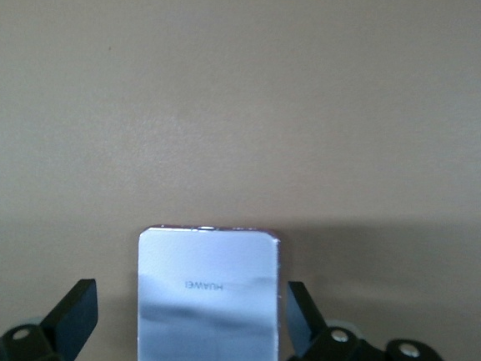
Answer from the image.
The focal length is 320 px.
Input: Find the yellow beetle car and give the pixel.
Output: not found
